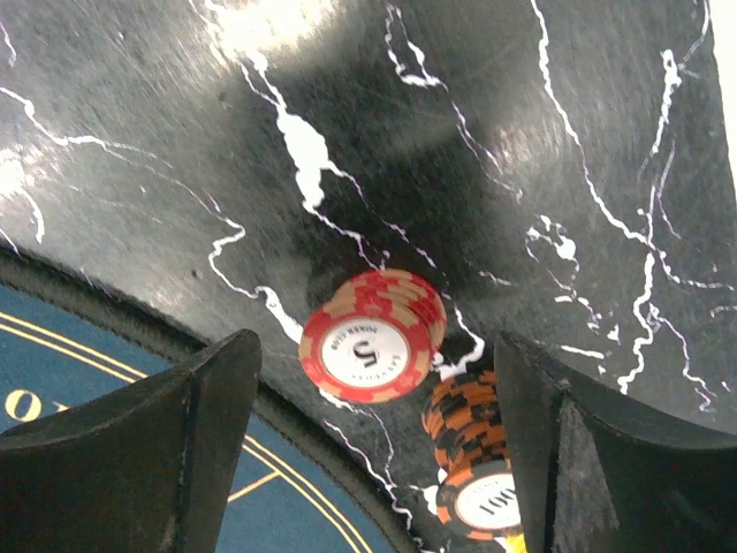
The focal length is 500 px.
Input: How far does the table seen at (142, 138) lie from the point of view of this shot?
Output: 14.1 cm, roughly.
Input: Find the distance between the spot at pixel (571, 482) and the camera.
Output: Around 8.3 cm.
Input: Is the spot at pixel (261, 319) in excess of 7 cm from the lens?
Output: Yes
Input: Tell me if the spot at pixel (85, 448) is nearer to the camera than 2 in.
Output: No
